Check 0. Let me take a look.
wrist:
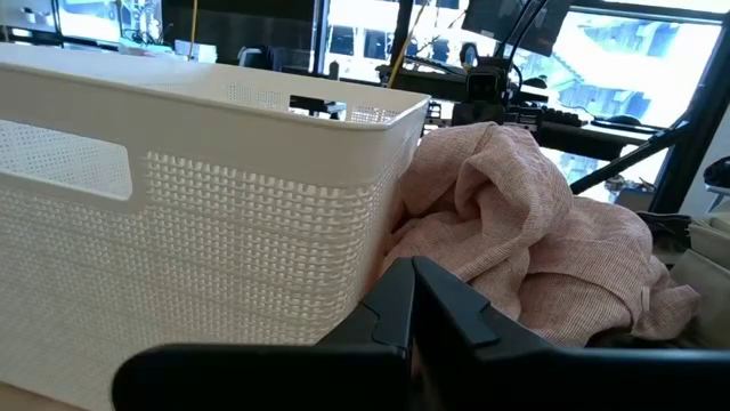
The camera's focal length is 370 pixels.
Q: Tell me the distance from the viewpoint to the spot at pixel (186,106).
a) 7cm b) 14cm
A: b
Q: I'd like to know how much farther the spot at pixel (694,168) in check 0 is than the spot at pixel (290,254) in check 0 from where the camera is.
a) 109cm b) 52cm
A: b
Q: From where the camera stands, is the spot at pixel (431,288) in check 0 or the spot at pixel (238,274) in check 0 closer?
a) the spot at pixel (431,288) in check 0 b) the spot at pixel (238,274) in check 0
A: a
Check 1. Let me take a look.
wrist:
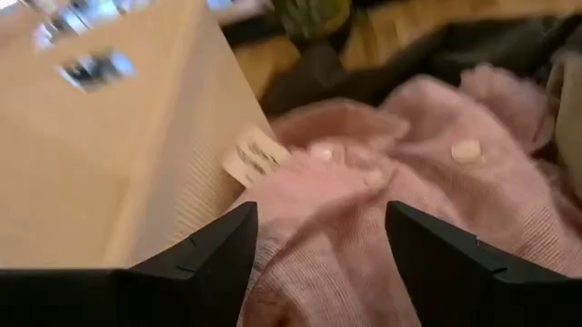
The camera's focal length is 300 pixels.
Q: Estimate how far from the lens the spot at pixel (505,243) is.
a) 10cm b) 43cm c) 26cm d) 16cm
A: d
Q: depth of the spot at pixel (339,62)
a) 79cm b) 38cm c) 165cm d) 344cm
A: b
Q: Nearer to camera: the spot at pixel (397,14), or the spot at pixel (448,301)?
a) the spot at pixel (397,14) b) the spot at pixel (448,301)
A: b
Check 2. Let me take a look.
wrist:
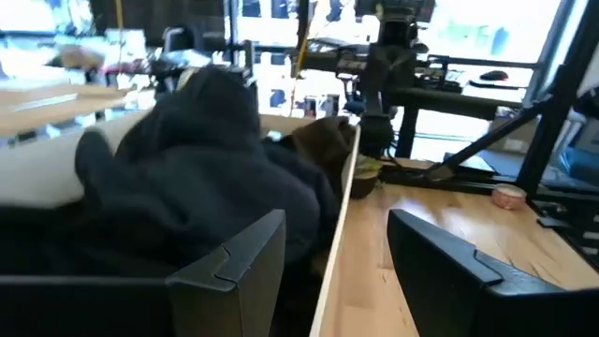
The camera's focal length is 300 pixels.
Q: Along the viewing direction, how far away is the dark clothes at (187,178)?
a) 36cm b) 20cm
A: b
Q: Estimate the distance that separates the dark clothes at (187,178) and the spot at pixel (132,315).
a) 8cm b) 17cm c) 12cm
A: b
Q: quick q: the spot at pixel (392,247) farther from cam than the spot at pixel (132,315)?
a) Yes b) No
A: a
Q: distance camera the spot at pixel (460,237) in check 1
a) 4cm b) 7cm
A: b
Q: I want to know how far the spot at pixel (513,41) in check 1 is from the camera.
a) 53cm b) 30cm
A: b
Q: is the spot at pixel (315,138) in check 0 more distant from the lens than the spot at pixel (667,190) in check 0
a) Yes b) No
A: b
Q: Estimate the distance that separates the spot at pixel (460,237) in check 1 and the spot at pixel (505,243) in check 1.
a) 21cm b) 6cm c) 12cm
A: c
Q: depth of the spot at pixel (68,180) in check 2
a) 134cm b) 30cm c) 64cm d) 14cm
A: b
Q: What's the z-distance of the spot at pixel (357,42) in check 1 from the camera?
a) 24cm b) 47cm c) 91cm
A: b
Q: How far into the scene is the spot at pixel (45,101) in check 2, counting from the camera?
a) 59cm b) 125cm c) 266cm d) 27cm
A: b
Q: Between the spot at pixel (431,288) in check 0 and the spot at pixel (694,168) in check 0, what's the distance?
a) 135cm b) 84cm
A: b
